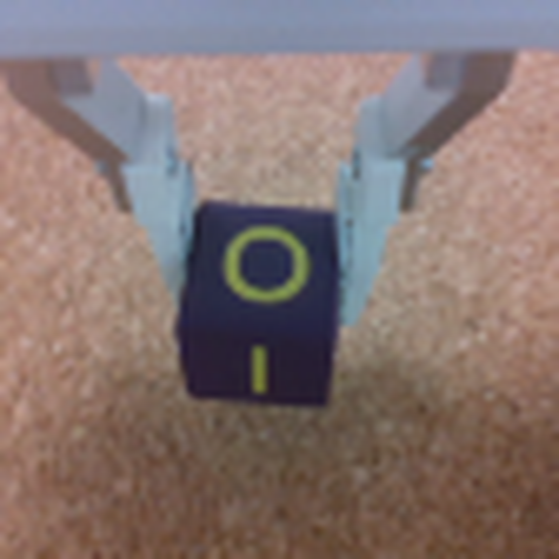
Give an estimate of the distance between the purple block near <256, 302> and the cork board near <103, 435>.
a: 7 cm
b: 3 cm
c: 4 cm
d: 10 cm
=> a
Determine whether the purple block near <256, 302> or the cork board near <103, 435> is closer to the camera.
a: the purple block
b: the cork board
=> a
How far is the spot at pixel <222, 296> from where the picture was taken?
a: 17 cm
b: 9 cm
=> a
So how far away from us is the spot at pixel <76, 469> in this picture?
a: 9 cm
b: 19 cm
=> b
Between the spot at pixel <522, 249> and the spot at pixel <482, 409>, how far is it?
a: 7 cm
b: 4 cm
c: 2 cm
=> a
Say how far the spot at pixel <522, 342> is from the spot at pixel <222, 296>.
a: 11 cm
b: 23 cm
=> a
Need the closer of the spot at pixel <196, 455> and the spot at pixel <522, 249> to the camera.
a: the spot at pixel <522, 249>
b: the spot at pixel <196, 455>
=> b
